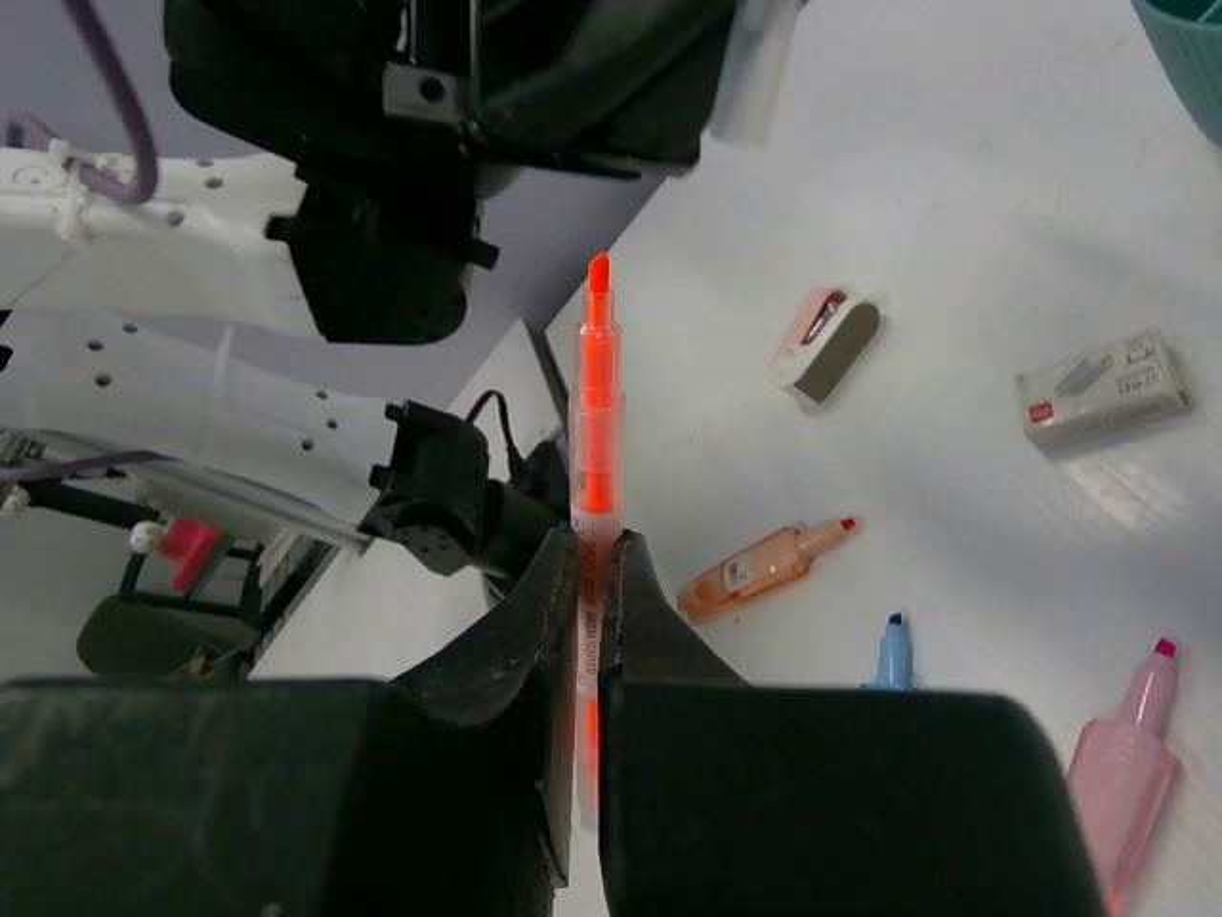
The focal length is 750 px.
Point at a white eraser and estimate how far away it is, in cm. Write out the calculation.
Location: (1127, 383)
Opposite edges: (1088, 354), (1112, 428)
Size in the image = sqrt((1112 - 1088)^2 + (428 - 354)^2) = 78 px
Real size: about 3.2 cm
Depth = focal length * real size / size in the image = 750 * 3.2 / 78 = 30.8 cm
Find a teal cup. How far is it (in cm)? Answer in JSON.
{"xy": [1173, 42], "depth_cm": 24.7}
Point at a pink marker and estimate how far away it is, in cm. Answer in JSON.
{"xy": [1121, 768], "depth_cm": 23.9}
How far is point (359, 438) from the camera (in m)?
0.44
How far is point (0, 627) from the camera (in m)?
2.31
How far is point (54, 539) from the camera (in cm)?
238.4
